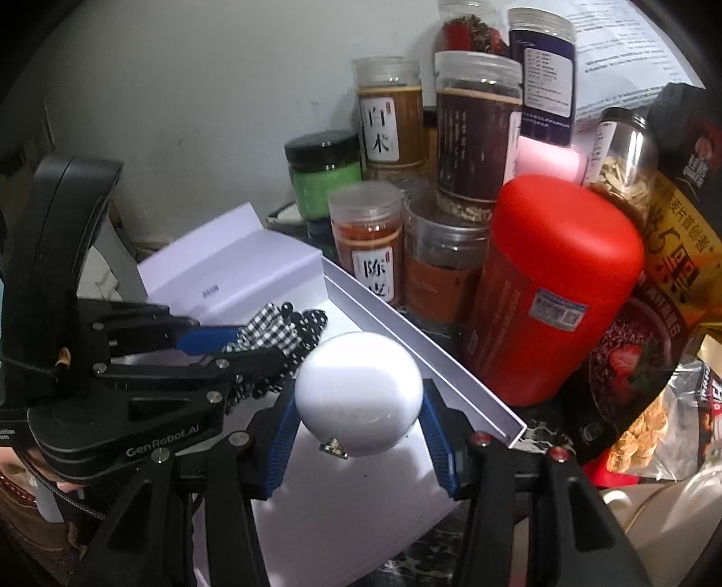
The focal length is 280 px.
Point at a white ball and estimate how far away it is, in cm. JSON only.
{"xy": [359, 386], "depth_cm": 9.4}
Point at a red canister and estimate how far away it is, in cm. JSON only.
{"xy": [565, 262], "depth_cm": 9.9}
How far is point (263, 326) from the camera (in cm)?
16.4
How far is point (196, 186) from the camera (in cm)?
48.8
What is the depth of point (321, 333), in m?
0.257
